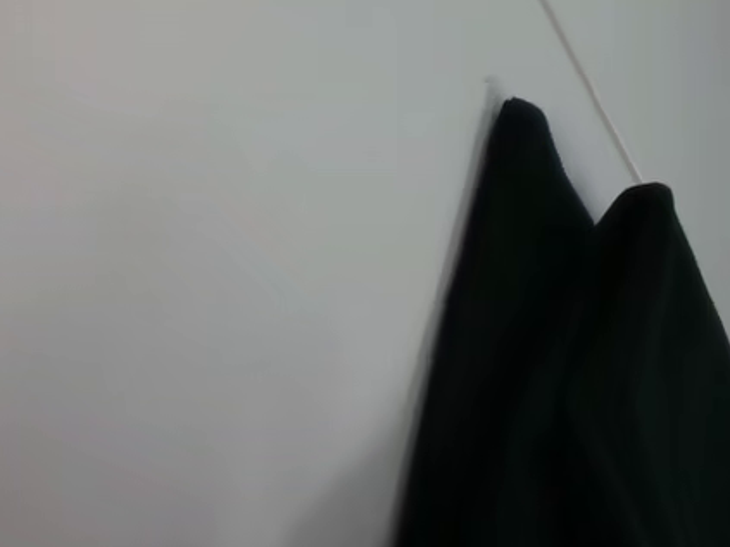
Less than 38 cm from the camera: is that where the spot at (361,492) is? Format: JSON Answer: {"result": true}
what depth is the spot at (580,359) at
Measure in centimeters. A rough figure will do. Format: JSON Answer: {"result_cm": 26}
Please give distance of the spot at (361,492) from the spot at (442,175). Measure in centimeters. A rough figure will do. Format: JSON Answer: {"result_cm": 9}
